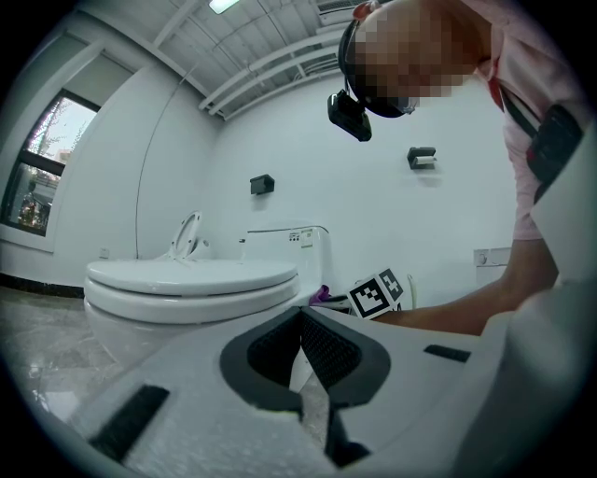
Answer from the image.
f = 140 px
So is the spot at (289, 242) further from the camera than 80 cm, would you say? No
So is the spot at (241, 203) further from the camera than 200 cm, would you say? No
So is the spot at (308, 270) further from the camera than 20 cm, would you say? Yes
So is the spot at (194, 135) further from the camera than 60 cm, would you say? Yes
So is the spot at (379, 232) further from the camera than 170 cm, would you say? No
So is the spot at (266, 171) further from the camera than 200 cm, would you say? No
